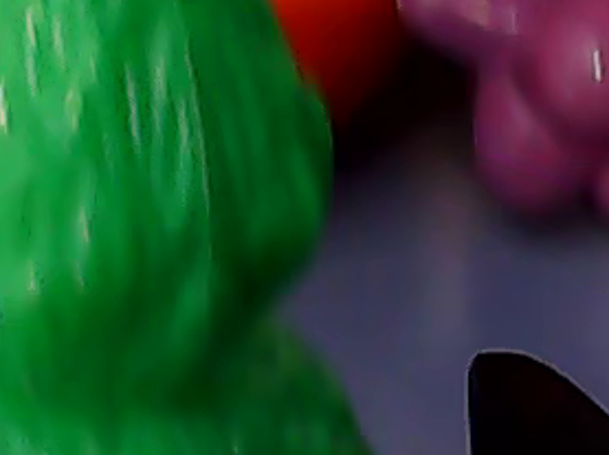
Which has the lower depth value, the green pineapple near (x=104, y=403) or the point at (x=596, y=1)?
The green pineapple near (x=104, y=403) is nearer.
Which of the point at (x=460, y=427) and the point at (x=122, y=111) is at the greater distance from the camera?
The point at (x=460, y=427) sits farther back.
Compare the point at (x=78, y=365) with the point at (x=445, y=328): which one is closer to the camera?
It's the point at (x=78, y=365).
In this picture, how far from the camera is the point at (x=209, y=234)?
About 7.8 centimeters from the camera.
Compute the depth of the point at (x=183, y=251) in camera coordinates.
Roughly 7.8 centimeters.
